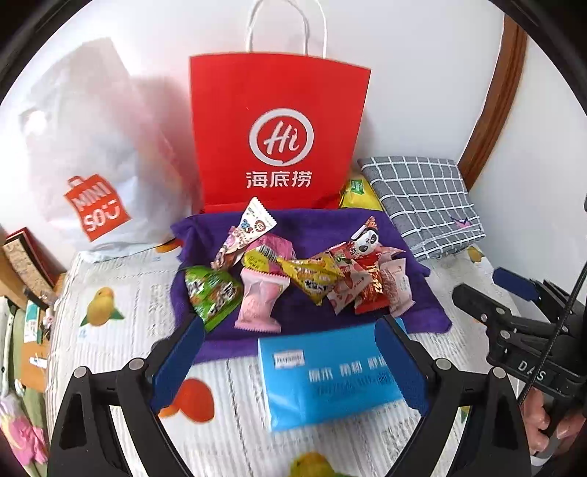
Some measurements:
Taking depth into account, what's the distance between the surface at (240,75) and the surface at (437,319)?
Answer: Estimated: 39.5 cm.
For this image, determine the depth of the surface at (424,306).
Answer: Close to 25.9 cm.
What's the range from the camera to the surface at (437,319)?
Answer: Estimated at 25.2 cm.
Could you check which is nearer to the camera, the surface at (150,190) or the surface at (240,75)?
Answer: Closer: the surface at (240,75)
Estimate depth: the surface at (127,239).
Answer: Around 26.9 cm.
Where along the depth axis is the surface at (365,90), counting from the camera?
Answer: 22.9 cm, roughly.
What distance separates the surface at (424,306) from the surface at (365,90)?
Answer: Around 30.3 cm.
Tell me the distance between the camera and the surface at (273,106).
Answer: Close to 23.0 cm.
